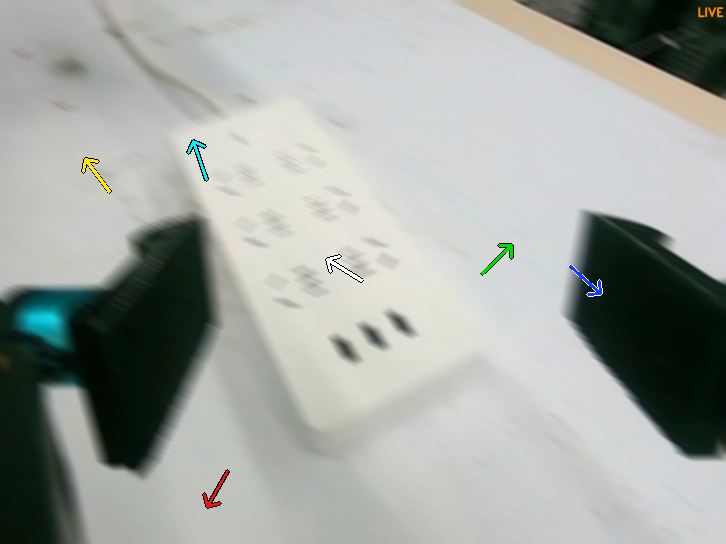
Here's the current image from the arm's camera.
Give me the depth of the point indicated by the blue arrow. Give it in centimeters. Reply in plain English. Maybe 10.3 centimeters.
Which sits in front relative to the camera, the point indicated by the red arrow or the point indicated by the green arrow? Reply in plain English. The point indicated by the red arrow is nearer the lens.
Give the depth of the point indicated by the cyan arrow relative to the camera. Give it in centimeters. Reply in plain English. It's about 29.8 centimeters away.
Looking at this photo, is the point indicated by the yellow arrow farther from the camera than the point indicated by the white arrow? yes
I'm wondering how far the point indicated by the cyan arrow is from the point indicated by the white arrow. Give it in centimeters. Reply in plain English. I'd say 12.6 centimeters.
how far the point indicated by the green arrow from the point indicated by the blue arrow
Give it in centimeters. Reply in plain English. Close to 19.2 centimeters.
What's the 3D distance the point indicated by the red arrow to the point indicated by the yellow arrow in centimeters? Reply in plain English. approx 25.0 centimeters
